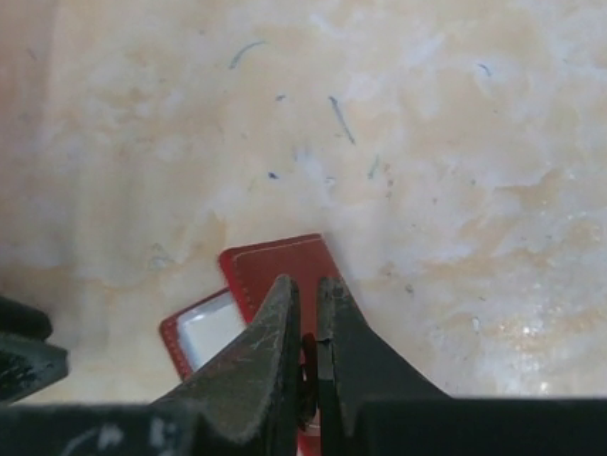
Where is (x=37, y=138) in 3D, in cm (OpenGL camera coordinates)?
(-12.3, 4.2, -28.8)

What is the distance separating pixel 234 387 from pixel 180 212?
0.199 m

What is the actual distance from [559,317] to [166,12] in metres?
0.221

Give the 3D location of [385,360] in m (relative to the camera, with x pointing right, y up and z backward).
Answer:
(0.012, -0.020, -0.093)

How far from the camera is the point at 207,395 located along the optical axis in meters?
0.079

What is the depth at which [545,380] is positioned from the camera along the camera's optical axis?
24.6cm

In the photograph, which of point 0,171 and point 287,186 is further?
point 0,171

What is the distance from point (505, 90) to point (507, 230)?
6.1 cm

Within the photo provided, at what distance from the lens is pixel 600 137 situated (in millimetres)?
251

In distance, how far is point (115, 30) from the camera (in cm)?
28.8

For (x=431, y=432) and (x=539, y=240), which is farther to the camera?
(x=539, y=240)

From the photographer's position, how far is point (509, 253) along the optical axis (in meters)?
0.252

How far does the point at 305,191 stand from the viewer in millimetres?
267

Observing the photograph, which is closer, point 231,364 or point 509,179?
point 231,364

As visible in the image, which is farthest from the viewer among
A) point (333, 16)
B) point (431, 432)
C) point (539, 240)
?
point (333, 16)

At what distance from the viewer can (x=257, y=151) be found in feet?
0.894

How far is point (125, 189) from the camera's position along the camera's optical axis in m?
0.280

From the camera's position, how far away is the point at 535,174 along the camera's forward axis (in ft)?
0.832

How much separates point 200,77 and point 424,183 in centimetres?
11.2

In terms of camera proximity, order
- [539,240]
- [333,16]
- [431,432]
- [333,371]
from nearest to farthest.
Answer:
[431,432] → [333,371] → [539,240] → [333,16]

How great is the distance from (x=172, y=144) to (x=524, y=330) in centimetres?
17.2

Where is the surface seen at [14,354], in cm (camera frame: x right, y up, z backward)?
(-10.4, -4.5, -22.7)

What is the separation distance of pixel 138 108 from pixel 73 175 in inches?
1.67
